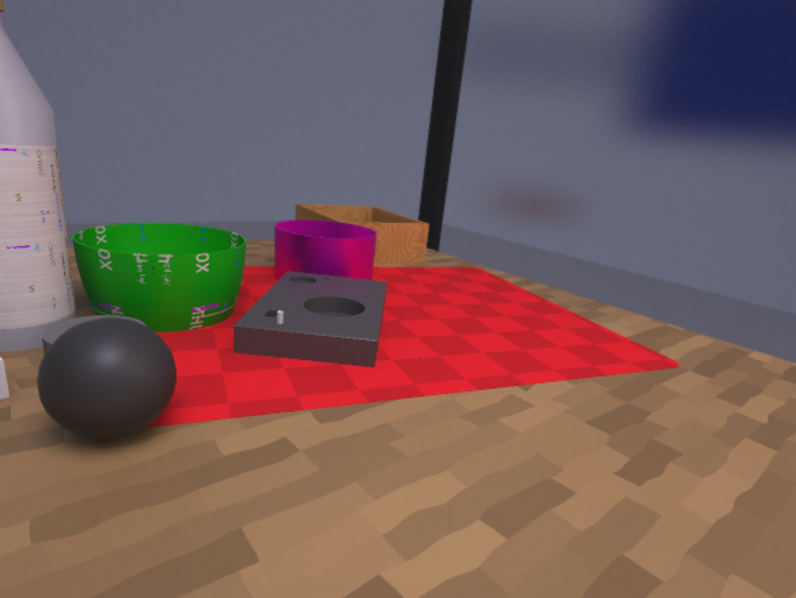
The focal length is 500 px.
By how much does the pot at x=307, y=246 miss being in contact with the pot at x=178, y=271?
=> 2.6 inches
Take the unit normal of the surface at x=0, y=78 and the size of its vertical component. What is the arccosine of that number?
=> 64°
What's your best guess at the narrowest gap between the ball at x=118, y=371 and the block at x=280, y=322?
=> 3.1 inches
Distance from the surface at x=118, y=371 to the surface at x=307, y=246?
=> 11.4 inches
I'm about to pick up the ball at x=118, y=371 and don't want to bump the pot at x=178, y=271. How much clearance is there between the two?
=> 3.7 inches
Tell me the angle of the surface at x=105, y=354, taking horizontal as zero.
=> 43°
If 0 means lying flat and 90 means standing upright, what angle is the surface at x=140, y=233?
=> 87°
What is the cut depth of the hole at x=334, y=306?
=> 0.5 inches
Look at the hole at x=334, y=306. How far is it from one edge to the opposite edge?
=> 1.9 inches
